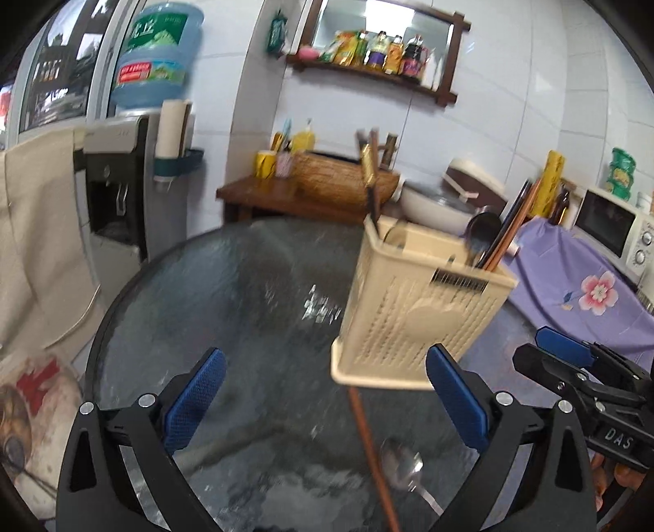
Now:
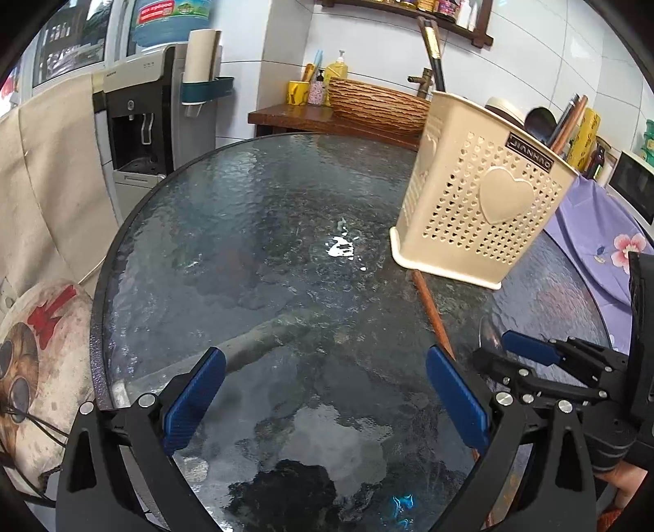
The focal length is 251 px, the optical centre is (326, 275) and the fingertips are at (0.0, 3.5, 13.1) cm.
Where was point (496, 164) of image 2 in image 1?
[423, 297]
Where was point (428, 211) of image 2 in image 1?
[358, 340]
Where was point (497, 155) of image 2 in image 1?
[423, 290]
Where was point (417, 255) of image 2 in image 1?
[352, 372]
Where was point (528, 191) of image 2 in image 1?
[458, 314]
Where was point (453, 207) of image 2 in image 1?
[382, 335]
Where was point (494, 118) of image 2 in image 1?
[417, 264]
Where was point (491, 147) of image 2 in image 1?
[416, 284]
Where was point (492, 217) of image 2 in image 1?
[422, 338]
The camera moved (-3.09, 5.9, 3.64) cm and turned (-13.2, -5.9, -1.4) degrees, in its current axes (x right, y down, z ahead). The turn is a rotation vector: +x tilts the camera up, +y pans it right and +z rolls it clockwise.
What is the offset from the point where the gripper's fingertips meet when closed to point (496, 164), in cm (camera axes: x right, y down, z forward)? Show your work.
Match in image 1: (423, 297)
Lens distortion: too large to triangulate
Depth ≈ 13.9 cm
Right of the camera ≈ 12.4 cm
Down from the camera ≈ -8.1 cm
Offset = (right, down, depth) − fingertips = (12.4, -8.1, 13.9) − (0.0, 3.5, 13.1) = (12.4, -11.6, 0.8) cm
Is that point where the fingertips would close? no
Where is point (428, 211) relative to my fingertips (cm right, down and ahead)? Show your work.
Match in image 1: (358, 340)
Lens distortion: too large to triangulate
Depth ≈ 18.2 cm
Right of the camera ≈ 8.1 cm
Down from the camera ≈ -5.0 cm
Offset = (right, down, depth) − fingertips = (8.1, -5.0, 18.2) − (0.0, 3.5, 13.1) = (8.1, -8.5, 5.1) cm
Is that point where the fingertips would close? no
